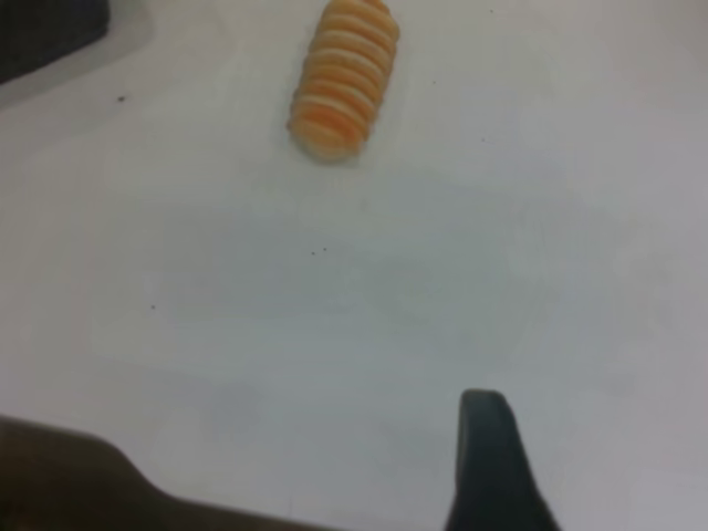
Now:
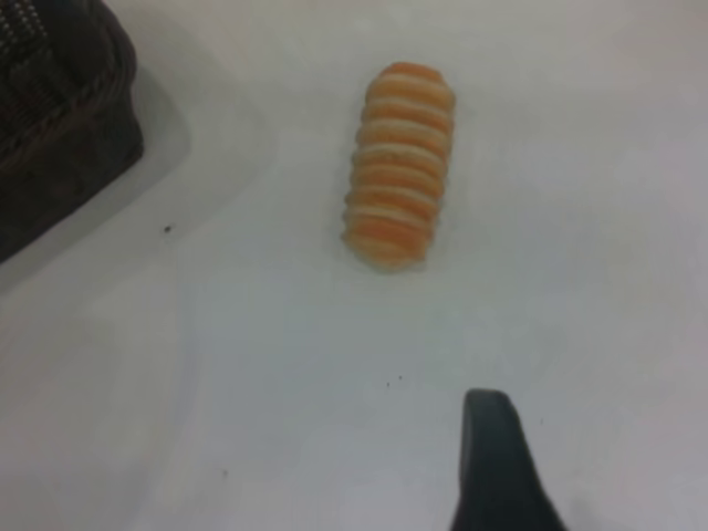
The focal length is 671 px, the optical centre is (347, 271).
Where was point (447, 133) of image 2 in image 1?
[390, 56]
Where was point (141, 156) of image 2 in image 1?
[105, 34]
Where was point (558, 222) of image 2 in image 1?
[472, 146]
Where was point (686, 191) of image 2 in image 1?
[577, 138]
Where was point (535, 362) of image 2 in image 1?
[441, 251]
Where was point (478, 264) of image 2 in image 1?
[402, 169]
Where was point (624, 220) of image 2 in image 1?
[526, 152]
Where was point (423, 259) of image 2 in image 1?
[355, 157]
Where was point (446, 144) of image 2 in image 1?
[388, 65]
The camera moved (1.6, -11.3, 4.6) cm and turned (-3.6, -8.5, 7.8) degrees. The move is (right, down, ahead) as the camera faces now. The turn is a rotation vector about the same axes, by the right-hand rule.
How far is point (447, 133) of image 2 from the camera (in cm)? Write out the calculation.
Match in image 1: (390, 56)
Lens distortion: small
With the camera's turn undone = (390, 56) rotated by (3.6, 8.5, -7.8) degrees = (459, -7)
Parallax in y = -7 - 133 = -140 px
Pixels from centre = -7 - 271 = -278 px
Depth = (focal length × move down - pixels from centre × move ahead) / parallax = (671 × (-11.3) - (-278) × 4.6) / (-140) = (-7582.3 - (-1278.8)) / (-140) = -6303.5 / (-140) = 45.0 cm
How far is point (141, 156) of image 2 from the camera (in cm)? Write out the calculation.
Match in image 1: (105, 34)
Lens distortion: small
With the camera's turn undone = (105, 34) rotated by (3.6, 8.5, -7.8) degrees = (177, 25)
Parallax in y = 25 - 156 = -131 px
Pixels from centre = 25 - 271 = -246 px
Depth = (focal length × move down - pixels from centre × move ahead) / parallax = (671 × (-11.3) - (-246) × 4.6) / (-131) = (-7582.3 - (-1131.6)) / (-131) = -6450.7 / (-131) = 49.2 cm
